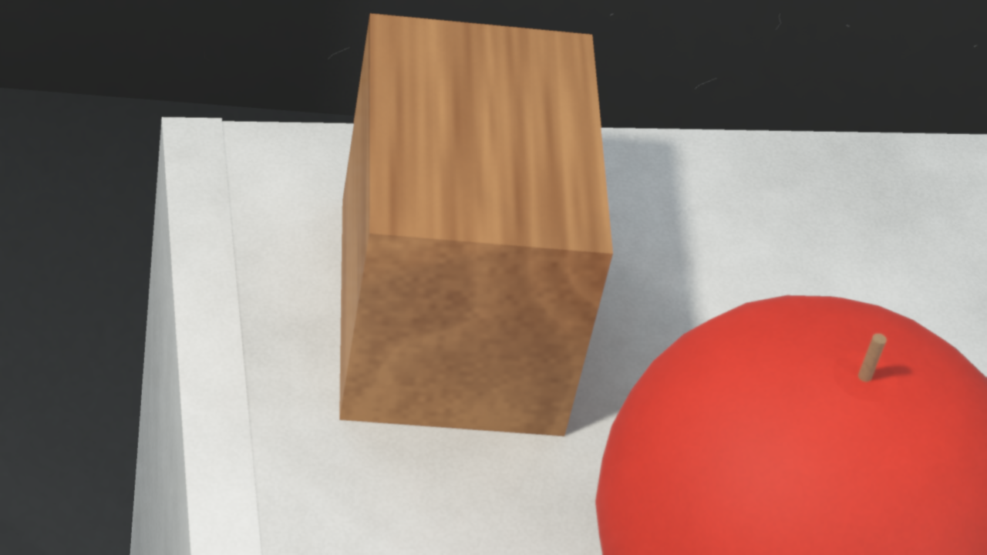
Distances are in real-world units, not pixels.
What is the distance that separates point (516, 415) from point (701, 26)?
40.1cm

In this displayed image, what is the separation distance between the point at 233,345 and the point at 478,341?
5.9 cm

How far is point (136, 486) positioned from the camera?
2.164ft

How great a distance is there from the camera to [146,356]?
2.035 ft

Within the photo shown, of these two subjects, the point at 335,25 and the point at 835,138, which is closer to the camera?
the point at 835,138

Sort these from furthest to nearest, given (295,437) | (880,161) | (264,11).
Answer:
(264,11) → (880,161) → (295,437)

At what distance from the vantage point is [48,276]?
32.80 inches

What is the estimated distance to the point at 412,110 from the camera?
0.501 meters

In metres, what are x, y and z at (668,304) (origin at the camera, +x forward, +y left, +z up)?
(0.553, -0.040, -0.006)

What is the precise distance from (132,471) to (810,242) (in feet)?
0.948

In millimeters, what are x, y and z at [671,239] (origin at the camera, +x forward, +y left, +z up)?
(568, -42, 9)

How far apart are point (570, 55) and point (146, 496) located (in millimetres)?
176

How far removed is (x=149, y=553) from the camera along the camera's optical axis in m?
0.605

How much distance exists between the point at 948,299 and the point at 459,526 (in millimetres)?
141

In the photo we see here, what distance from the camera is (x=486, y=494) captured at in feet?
1.661

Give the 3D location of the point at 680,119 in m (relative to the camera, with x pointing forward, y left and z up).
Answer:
(0.923, -0.071, 0.060)

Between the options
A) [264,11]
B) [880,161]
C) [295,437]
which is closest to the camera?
[295,437]

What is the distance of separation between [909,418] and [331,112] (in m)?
0.503

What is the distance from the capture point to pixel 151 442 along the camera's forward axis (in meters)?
0.601

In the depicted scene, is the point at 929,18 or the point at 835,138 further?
the point at 929,18

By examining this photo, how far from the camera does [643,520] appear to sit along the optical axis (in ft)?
1.452

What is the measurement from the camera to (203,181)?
1.829 feet
